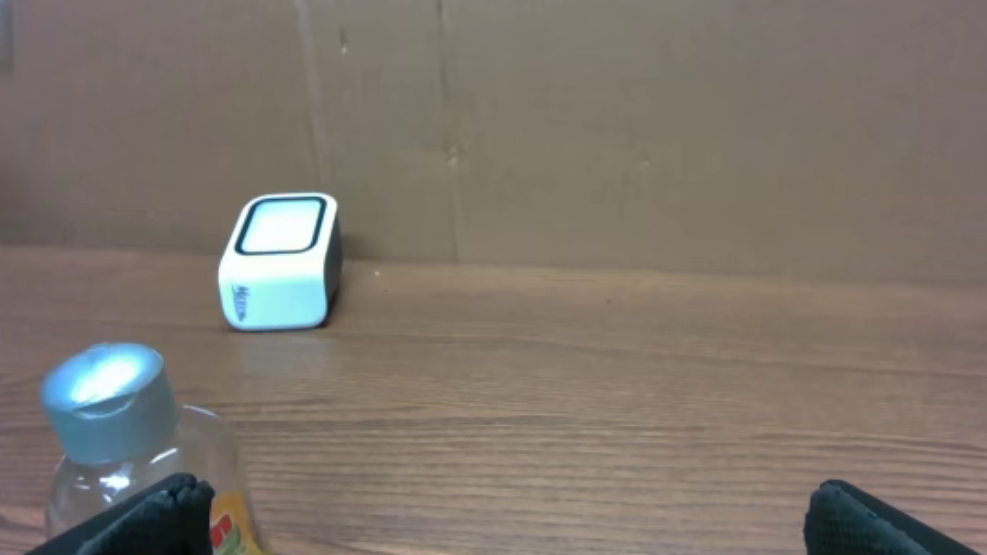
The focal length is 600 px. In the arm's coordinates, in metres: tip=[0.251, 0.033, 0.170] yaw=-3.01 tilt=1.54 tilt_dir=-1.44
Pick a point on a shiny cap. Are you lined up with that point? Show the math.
Shiny cap: pixel (109, 401)
Going straight down, the gripper lands: below the image
Gap right in the image ≈ -0.122 m
Gap up in the image ≈ 0.070 m
Image right, in the arm's axes = (cos(yaw), sin(yaw)) = (cos(-3.01), sin(-3.01)) = (-0.991, -0.131)
Image up, in the arm's axes = (-sin(yaw), cos(yaw)) = (0.131, -0.991)
Move = gap right × image right + gap up × image up = -0.122 × (-0.991, -0.131) + 0.070 × (0.131, -0.991) = (0.130, -0.053) m
Goal = tip + move = (0.251, 0.033) + (0.130, -0.053) = (0.381, -0.020) m
Distance to move = √(0.130² + (-0.053)²) = 0.140 m
Lined up (within 0.02 m)? 0.140 ≥ 0.02, so no
